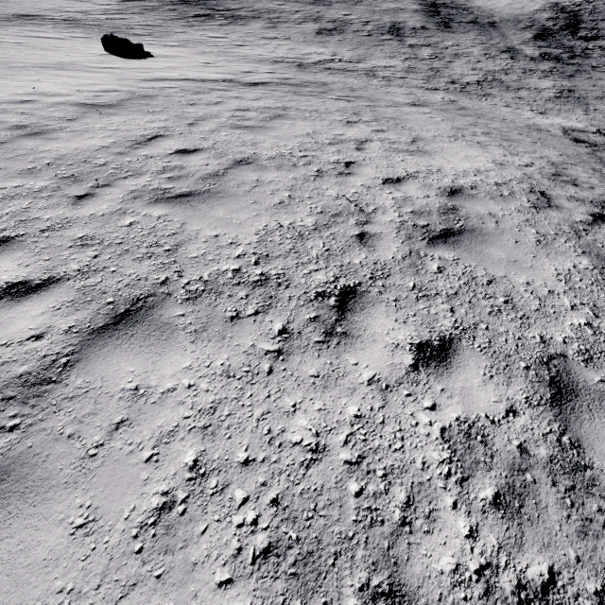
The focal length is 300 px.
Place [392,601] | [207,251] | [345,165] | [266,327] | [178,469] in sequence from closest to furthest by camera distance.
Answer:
1. [392,601]
2. [178,469]
3. [266,327]
4. [207,251]
5. [345,165]

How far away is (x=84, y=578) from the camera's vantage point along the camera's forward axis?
158 cm

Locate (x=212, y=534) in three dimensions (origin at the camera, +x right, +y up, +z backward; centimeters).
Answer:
(-53, -136, -177)

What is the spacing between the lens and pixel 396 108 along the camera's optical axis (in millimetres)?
12633

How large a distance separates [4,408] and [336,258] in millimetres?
3370

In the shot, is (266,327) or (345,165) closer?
(266,327)

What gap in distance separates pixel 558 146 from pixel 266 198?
529 inches

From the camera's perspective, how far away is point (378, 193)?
17.9 ft

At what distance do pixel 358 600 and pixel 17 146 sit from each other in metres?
7.99

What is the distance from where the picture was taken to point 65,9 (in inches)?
1025

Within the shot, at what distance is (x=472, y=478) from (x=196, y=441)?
6.46 ft

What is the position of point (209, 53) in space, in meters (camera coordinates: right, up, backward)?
(-5.82, 15.58, -18.92)

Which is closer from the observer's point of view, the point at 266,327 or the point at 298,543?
the point at 298,543

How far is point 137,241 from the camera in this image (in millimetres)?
3754

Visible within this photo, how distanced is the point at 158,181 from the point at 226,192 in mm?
1153

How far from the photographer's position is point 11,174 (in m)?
4.75

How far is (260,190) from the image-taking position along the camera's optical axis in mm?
5066

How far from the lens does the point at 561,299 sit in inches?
149

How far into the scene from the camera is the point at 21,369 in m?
2.39

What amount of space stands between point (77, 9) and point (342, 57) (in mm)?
24018

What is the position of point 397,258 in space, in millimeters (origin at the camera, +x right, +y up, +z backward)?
(1270, 587, -4043)

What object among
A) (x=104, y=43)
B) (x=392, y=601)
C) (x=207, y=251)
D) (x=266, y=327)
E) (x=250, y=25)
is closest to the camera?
(x=392, y=601)
